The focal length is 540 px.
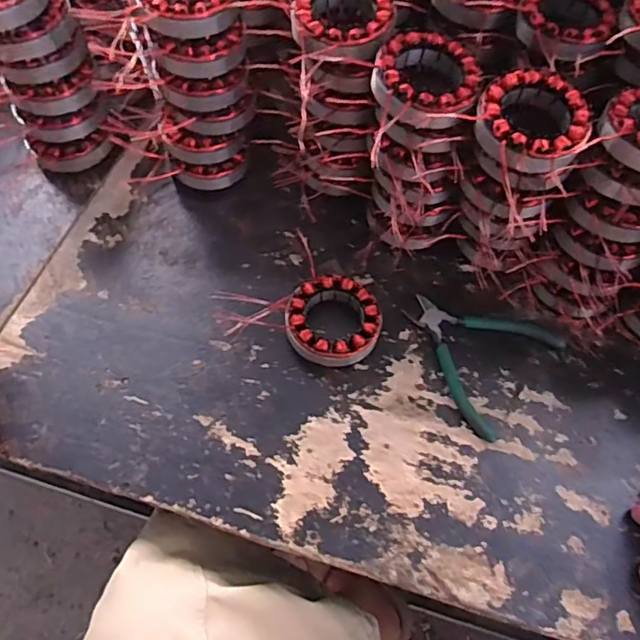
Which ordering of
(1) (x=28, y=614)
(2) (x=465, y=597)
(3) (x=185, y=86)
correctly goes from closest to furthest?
(2) (x=465, y=597) → (3) (x=185, y=86) → (1) (x=28, y=614)

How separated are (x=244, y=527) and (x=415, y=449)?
0.157m

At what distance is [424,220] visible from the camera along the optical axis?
55.0cm

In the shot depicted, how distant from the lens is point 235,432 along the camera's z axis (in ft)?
1.537

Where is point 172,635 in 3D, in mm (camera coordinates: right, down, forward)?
(-106, 227, 391)

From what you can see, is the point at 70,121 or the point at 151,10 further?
the point at 70,121

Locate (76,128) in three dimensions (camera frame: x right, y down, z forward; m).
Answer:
(-0.253, -0.199, 0.569)

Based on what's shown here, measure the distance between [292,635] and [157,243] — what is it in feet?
1.281

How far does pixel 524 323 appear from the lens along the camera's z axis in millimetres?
534

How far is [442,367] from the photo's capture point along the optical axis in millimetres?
502

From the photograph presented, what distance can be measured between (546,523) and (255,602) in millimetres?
246

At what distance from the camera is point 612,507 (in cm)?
44.8

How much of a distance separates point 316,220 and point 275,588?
35.5 cm

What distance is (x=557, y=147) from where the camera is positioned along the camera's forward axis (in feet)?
1.330

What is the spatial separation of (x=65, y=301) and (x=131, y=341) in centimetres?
8.0

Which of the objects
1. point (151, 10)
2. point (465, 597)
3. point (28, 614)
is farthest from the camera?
point (28, 614)

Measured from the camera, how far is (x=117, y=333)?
0.514m

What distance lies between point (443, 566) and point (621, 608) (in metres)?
0.138

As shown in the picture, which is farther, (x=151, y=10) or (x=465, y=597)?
(x=151, y=10)

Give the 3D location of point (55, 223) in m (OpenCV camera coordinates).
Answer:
(-0.274, -0.100, 0.568)

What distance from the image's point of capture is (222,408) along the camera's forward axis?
48.0cm

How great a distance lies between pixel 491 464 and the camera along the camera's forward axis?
0.464 metres

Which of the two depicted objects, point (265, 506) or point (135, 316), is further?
point (135, 316)
